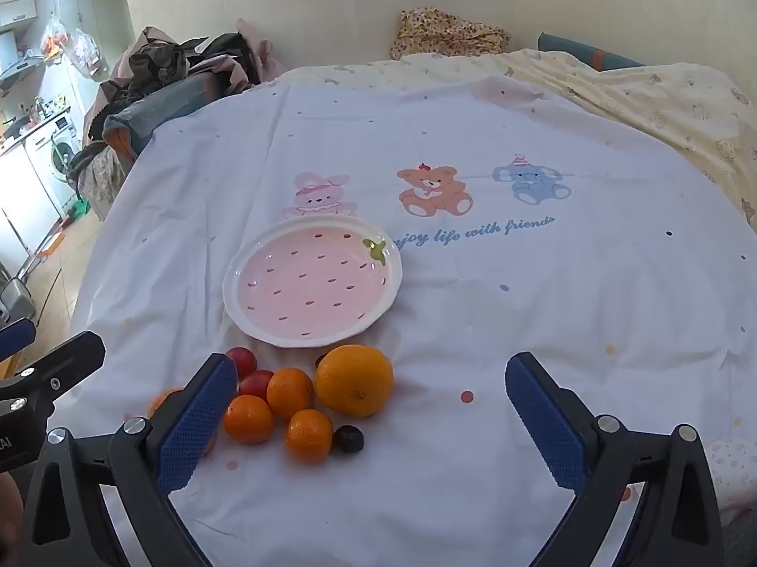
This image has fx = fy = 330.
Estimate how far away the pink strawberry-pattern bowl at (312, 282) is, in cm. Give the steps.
Real span ≈ 19.6 cm
Edge pixels: (223, 294), (402, 268)
Apparent span = √((402 - 223)² + (294 - 268)²) = 181 px
Distance from the camera = focal length · real span / apparent span = 330 · 19.6 / 181 = 35.7 cm
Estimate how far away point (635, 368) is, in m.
0.224
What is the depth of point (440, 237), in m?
0.393
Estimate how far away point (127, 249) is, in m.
0.406
